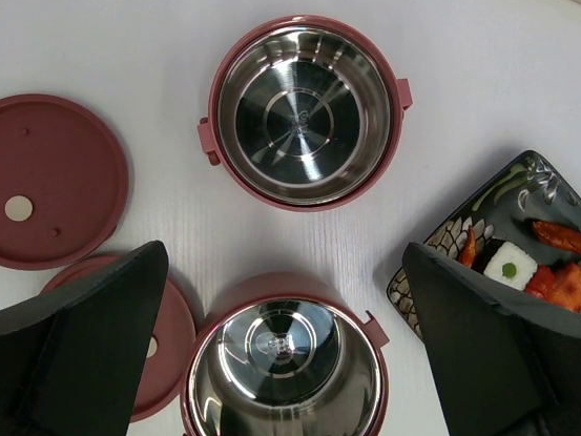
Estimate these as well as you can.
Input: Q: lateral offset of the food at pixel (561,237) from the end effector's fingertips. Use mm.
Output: My estimate is 242 millimetres right.
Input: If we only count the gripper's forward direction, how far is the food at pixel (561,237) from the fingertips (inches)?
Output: The food at pixel (561,237) is 5.1 inches ahead.
